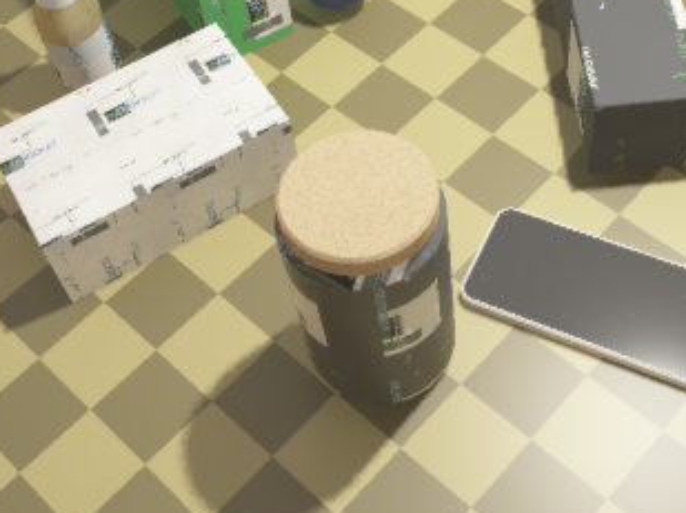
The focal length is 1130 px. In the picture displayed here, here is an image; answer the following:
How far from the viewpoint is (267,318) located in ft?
2.225

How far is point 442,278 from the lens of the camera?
56.8 centimetres

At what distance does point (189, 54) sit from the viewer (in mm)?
718

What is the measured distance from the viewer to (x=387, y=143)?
0.551m

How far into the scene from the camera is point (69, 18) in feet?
2.378

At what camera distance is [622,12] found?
69.1cm

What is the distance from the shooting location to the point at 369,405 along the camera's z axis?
641mm

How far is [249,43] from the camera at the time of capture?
0.790m
